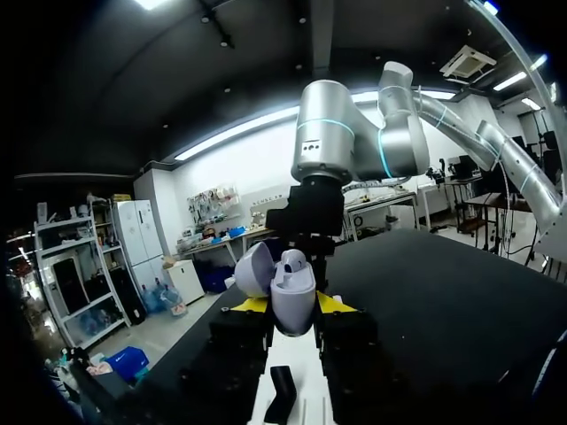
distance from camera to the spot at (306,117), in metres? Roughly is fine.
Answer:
0.26
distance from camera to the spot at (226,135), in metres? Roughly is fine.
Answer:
2.78
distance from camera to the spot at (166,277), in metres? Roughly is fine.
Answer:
2.14
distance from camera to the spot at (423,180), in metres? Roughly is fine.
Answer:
2.63
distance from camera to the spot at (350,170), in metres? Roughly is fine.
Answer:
0.25
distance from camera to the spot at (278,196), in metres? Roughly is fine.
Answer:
3.19
